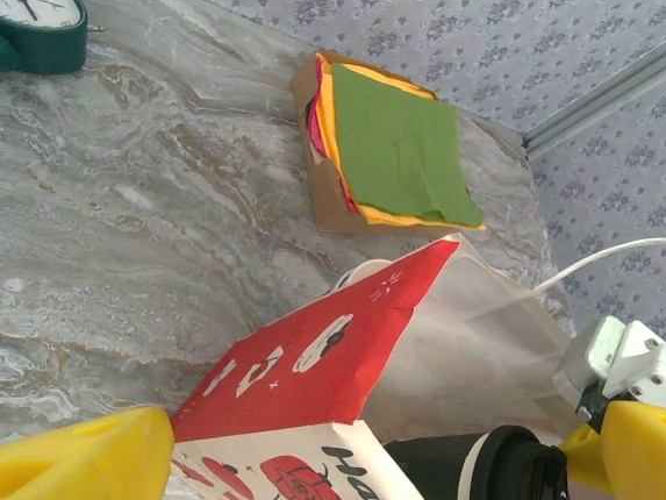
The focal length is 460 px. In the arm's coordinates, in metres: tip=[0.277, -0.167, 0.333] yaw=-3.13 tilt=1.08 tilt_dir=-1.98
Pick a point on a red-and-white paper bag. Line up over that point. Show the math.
Red-and-white paper bag: at (435, 345)
Where the gripper would land: (107, 478)
Error right in the picture ≈ 0.146 m
Error up in the picture ≈ 0.079 m
Picture right, in the arm's axes = (cos(yaw), sin(yaw)) = (cos(-3.13), sin(-3.13)) = (-1.000, -0.012)
Picture up, in the arm's axes = (-sin(yaw), cos(yaw)) = (0.012, -1.000)
Move = error right * picture right + error up * picture up = 0.146 * (-1.000, -0.012) + 0.079 * (0.012, -1.000) = (-0.145, -0.081) m
Goal = tip + move = (0.277, -0.167) + (-0.145, -0.081) = (0.132, -0.248) m
Distance to move = sqrt((-0.145)^2 + (-0.081)^2) = 0.166 m
Lined up already (within 0.02 m)? 0.166 >= 0.02, so no
